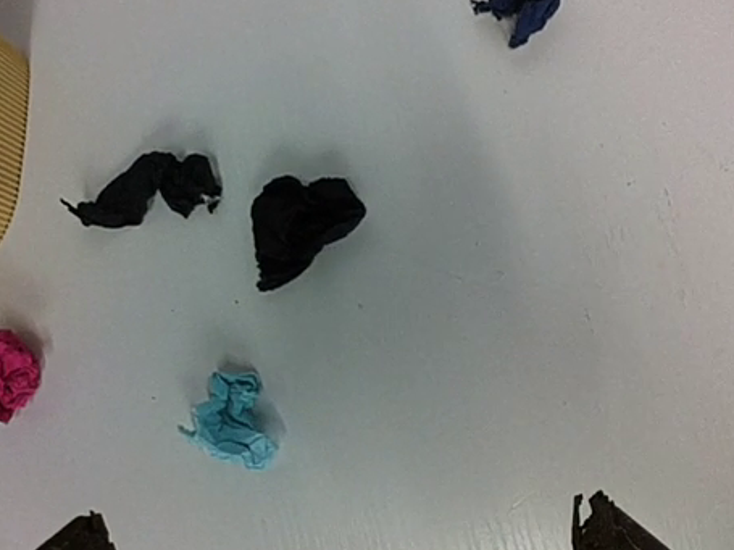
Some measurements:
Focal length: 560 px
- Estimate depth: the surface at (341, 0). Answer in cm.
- 31.0 cm
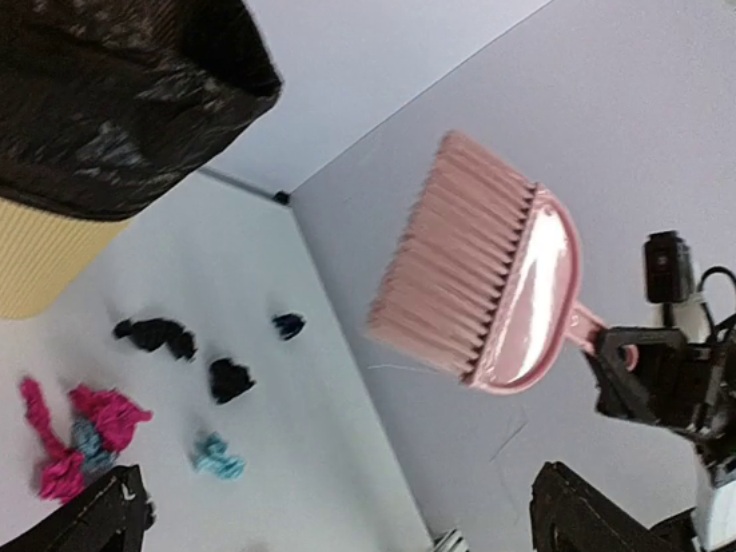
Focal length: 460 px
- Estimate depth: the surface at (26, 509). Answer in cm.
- 24.5 cm
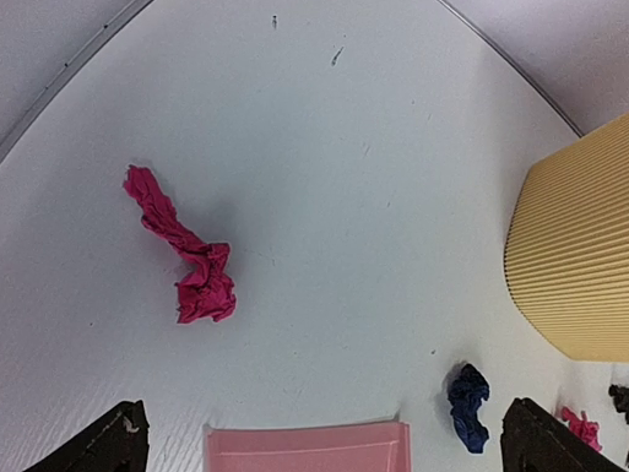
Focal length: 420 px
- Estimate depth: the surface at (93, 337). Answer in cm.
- 22.5 cm
